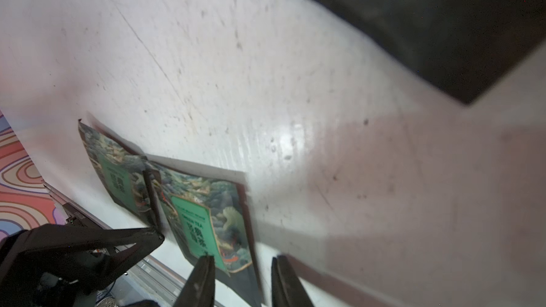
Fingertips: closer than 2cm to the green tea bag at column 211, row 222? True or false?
False.

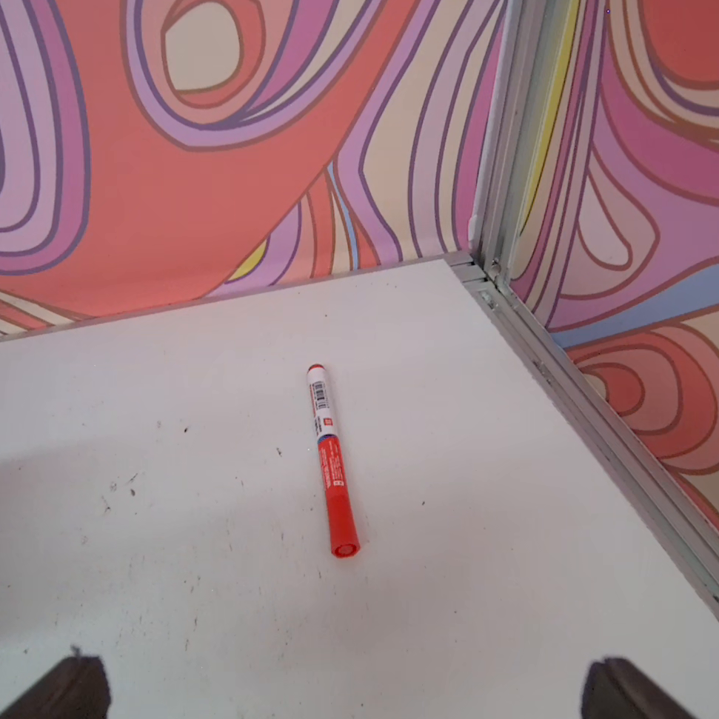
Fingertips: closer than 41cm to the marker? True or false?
True.

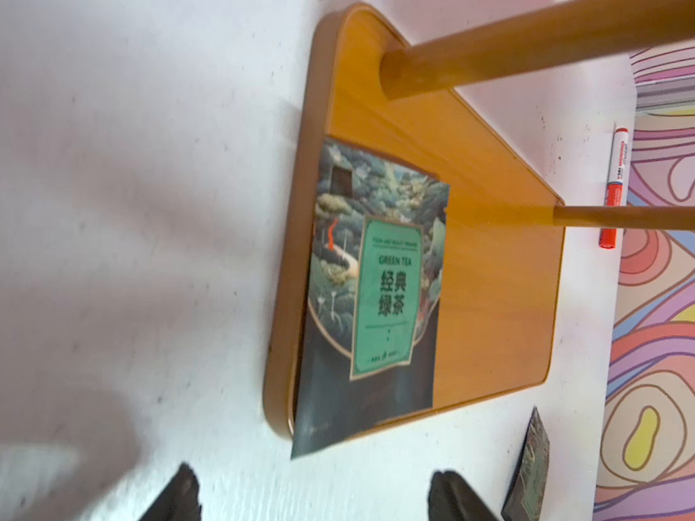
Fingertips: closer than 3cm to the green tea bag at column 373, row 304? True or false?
False.

